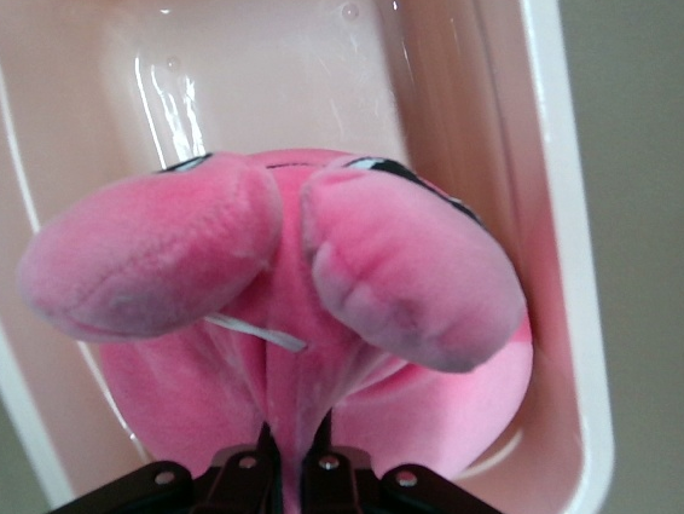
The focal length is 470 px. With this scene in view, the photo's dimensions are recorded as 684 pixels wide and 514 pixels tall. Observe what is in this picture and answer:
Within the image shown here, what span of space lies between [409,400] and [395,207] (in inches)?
2.55

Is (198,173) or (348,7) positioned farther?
(348,7)

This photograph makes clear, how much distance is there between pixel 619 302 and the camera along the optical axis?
0.32 metres

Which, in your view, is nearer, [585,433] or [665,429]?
[585,433]

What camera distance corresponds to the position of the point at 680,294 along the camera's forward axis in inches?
12.29

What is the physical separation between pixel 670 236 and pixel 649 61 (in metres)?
0.11

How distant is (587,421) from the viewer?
19.0 centimetres

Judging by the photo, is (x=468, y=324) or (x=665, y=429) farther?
(x=665, y=429)

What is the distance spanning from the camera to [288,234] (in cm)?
15.2

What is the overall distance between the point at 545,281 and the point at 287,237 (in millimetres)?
105

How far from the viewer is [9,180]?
0.20m

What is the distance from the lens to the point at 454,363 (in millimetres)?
134

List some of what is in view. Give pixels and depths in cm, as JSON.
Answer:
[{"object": "toy", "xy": [306, 283], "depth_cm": 14.7}, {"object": "box wall", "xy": [567, 246], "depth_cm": 16.9}]

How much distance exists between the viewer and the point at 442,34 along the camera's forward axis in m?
0.27

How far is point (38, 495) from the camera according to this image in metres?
0.37

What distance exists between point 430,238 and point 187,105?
22.1cm

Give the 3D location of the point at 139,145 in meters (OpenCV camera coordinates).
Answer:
(-0.128, -0.070, 0.292)

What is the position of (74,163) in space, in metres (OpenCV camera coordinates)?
(-0.145, -0.051, 0.250)
